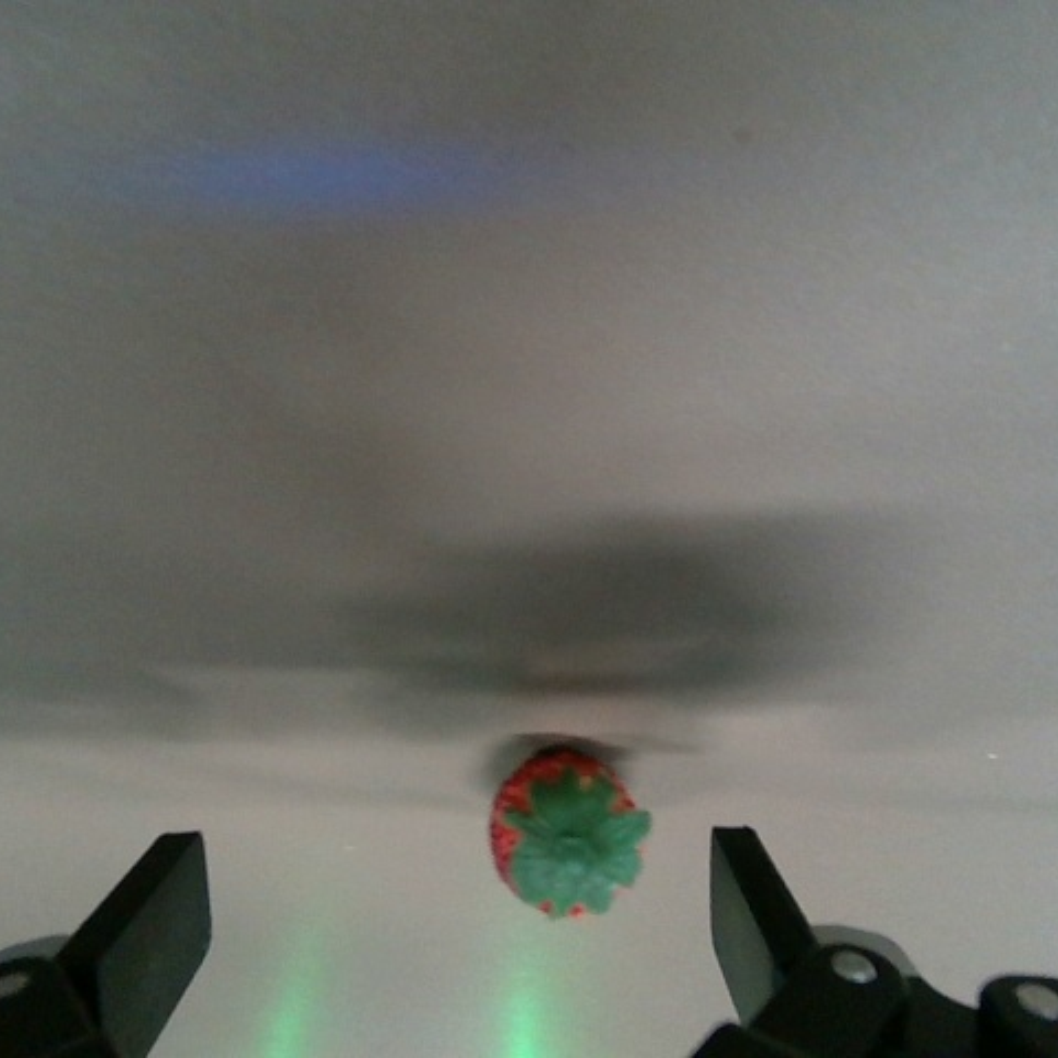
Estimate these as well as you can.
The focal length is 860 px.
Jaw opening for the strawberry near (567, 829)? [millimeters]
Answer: It's about 30 millimeters across.
